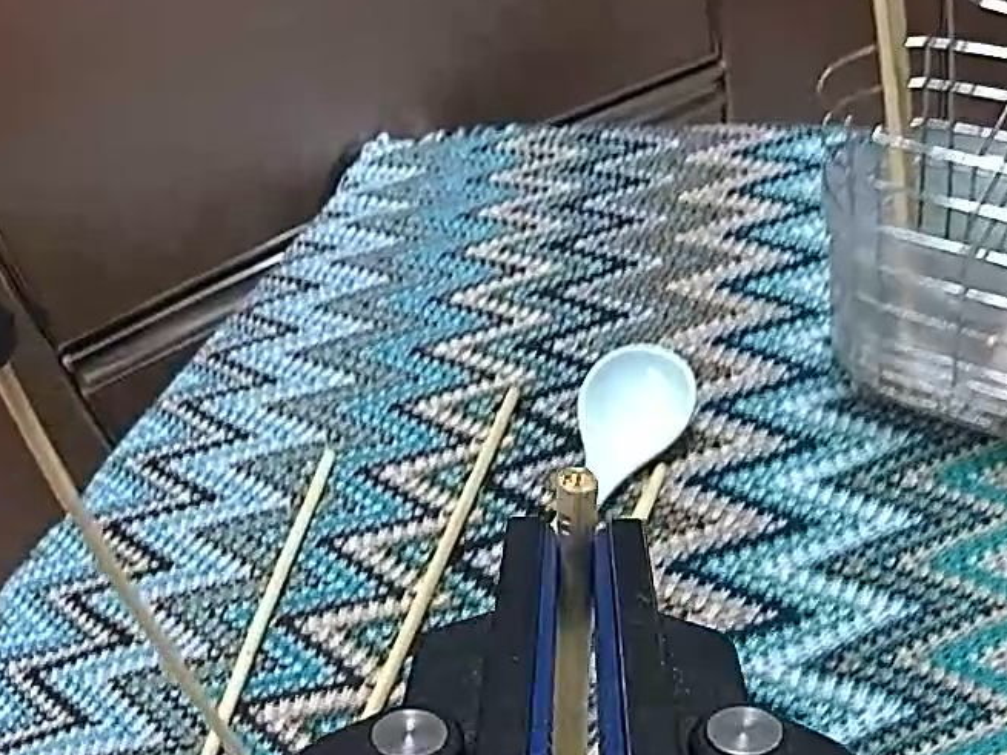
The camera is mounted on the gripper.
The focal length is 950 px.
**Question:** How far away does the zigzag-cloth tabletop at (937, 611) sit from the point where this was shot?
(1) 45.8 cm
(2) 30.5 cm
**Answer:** 2

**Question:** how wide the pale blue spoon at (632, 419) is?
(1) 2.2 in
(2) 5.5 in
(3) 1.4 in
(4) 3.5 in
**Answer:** 1

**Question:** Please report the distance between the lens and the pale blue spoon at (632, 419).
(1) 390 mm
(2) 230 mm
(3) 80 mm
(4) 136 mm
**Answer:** 1

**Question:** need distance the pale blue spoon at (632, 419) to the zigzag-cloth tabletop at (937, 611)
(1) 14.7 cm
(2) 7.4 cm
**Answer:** 1

